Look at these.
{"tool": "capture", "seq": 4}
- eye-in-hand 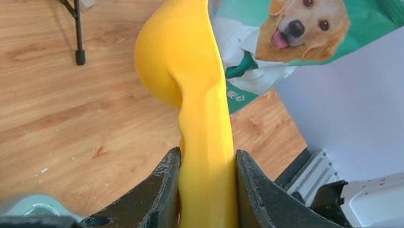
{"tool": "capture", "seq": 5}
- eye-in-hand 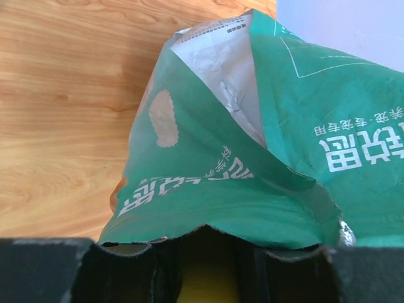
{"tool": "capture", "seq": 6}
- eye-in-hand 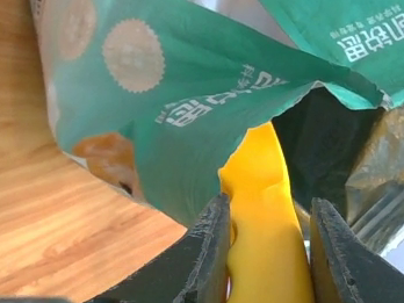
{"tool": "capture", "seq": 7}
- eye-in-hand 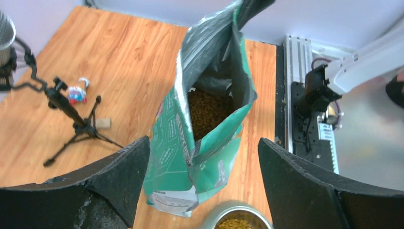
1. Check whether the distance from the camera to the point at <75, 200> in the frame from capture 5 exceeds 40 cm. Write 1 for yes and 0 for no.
0
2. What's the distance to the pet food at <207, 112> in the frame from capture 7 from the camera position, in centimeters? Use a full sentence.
From the lens, the pet food at <207, 112> in the frame from capture 7 is about 35.1 cm away.
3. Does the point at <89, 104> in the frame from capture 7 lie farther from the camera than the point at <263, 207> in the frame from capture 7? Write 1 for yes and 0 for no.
1
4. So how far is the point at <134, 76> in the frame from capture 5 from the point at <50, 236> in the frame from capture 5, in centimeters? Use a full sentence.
distance from the point at <134, 76> in the frame from capture 5 to the point at <50, 236> in the frame from capture 5 is roughly 19.7 cm
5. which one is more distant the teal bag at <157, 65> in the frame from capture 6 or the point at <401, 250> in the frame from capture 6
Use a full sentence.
Comparing the teal bag at <157, 65> in the frame from capture 6 with the point at <401, 250> in the frame from capture 6, the object at greater depth is the point at <401, 250> in the frame from capture 6.
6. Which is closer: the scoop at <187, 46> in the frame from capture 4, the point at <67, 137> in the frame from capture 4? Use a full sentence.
Looking at the scoop at <187, 46> in the frame from capture 4 and the point at <67, 137> in the frame from capture 4, what sits nearer the lens is the scoop at <187, 46> in the frame from capture 4.
